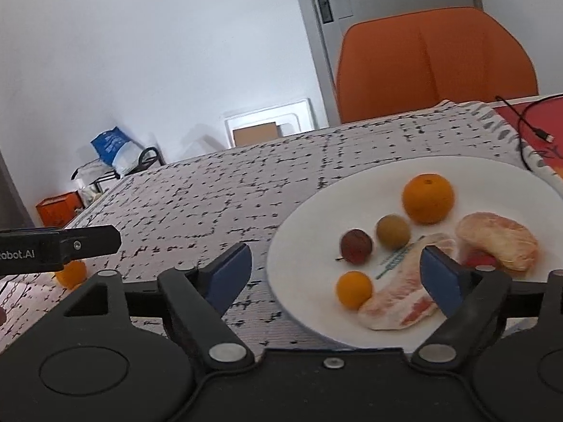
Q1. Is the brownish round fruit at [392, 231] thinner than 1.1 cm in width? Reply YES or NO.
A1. NO.

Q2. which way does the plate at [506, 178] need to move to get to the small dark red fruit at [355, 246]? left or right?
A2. Left.

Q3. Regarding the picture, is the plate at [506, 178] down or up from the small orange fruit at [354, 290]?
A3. Up.

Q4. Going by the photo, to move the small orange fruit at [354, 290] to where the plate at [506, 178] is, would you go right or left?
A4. Right.

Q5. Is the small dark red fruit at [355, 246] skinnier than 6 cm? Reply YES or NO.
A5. YES.

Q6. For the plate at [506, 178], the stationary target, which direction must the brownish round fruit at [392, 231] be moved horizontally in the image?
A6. Right.

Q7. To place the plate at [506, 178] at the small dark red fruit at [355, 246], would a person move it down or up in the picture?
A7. Down.

